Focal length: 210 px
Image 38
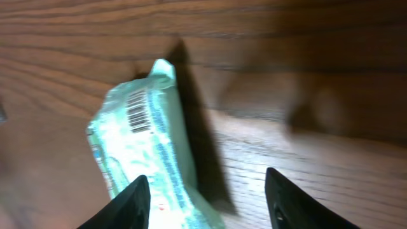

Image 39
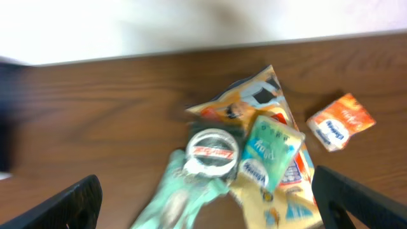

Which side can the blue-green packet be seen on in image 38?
left
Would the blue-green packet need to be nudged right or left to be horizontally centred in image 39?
left
